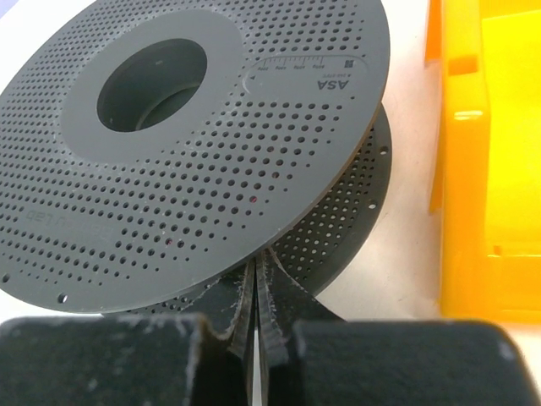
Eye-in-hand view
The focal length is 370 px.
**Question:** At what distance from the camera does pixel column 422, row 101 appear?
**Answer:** The depth is 19.2cm.

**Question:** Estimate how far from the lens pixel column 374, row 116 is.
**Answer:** Close to 11.5cm.

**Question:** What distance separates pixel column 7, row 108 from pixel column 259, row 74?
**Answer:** 13.9cm

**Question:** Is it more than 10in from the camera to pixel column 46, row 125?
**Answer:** No

